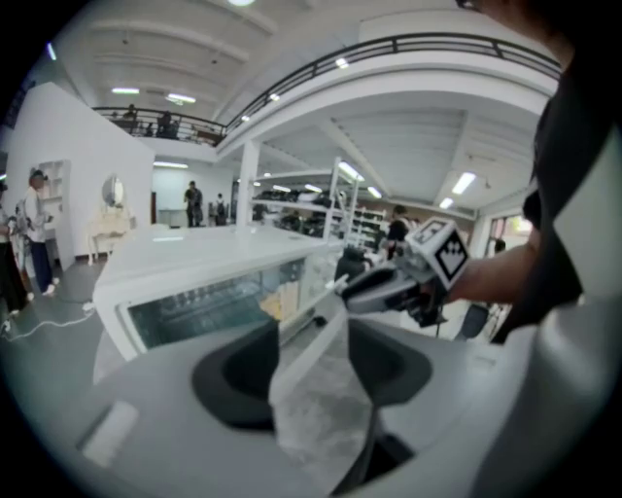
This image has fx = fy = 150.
So which is further, the spot at pixel (244, 157) or the spot at pixel (180, 201)? Answer: Farther: the spot at pixel (180, 201)
I'd like the distance from the camera to the spot at pixel (200, 145). No need to be exact. Answer: About 3.2 m from the camera.
If I drew a straight line from the spot at pixel (305, 152) to the spot at pixel (330, 123), how long would it be? No need to be exact. Answer: They're about 1.6 m apart.
how about the spot at pixel (305, 152), is it farther than 6 m from the camera
(Y/N) Answer: N
Between the spot at pixel (330, 123) and the spot at pixel (337, 167), which is at greater depth? Answer: the spot at pixel (330, 123)
Guess how far the spot at pixel (308, 141) is from the lens. No need to be exact. Answer: 2.8 m, roughly.
